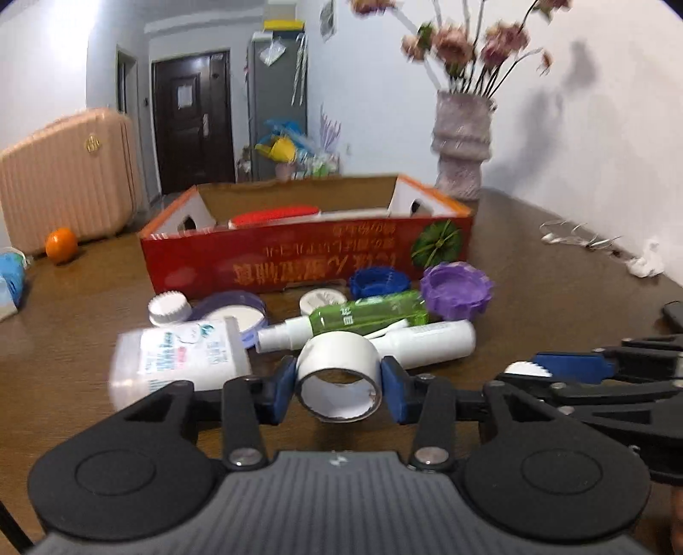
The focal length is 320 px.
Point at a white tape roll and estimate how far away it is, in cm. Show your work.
Position in the image: (347, 353)
Opposite edges: (297, 376), (380, 376)
Span in the image = 380 - 297 = 83 px
Physical span ~ 3.6 cm
Distance = focal length * physical span / span in the image = 320 * 3.6 / 83 = 13.9 cm
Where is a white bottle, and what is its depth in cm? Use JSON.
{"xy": [432, 343], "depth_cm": 20.7}
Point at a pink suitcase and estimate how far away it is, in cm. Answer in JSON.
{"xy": [84, 172], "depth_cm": 39.9}
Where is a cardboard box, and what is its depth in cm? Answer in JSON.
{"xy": [416, 228], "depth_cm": 29.9}
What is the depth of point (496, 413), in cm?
7.7
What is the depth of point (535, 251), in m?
0.41
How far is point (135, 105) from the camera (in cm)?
298.3
